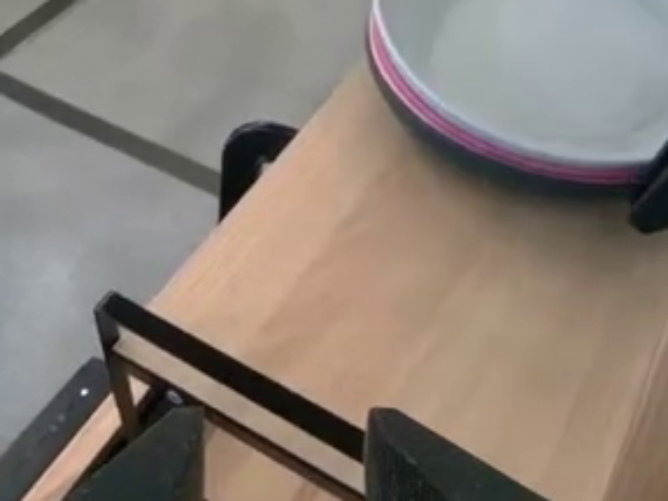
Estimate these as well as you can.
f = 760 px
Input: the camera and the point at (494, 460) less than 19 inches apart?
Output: Yep.
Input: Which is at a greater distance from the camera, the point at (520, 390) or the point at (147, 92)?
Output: The point at (147, 92).
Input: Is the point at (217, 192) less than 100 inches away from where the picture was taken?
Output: Yep.
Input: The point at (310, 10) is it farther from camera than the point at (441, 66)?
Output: Yep.
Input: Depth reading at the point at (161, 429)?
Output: 3.7 inches.
